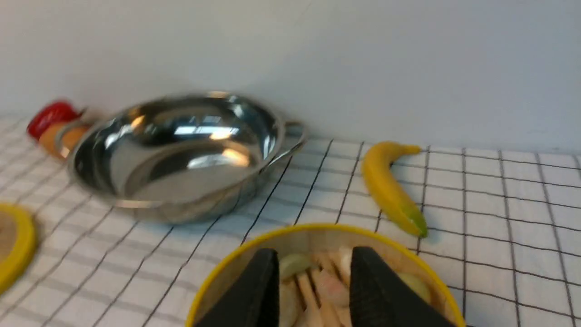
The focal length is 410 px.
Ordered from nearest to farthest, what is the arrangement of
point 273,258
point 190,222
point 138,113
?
1. point 273,258
2. point 190,222
3. point 138,113

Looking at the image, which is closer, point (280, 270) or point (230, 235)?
point (280, 270)

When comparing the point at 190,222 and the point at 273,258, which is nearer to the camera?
the point at 273,258

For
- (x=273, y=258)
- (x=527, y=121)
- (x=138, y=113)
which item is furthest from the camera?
(x=138, y=113)

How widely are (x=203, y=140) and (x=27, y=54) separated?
33.0 centimetres

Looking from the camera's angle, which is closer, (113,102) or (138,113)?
(138,113)

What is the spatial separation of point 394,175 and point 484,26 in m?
0.209

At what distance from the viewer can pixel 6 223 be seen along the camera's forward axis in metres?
0.522

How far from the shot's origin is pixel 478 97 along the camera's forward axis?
54.6 cm

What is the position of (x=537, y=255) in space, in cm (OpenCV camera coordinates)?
(24.2, 8.7, 42.1)

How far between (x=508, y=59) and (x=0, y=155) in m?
0.794

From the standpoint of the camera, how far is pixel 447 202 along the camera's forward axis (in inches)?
19.64

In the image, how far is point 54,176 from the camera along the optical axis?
2.044ft

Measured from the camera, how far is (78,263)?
46.2 cm

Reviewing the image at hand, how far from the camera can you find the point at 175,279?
1.407 ft

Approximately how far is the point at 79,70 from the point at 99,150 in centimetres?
20.1

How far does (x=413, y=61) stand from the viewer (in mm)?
534

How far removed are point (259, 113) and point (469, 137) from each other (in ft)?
0.984

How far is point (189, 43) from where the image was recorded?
59.2 centimetres

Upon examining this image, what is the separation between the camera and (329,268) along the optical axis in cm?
40.8

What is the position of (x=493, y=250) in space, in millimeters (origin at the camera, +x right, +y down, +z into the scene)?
(202, 83, 431)

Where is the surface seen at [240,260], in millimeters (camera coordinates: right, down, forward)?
(-53, 81, 374)
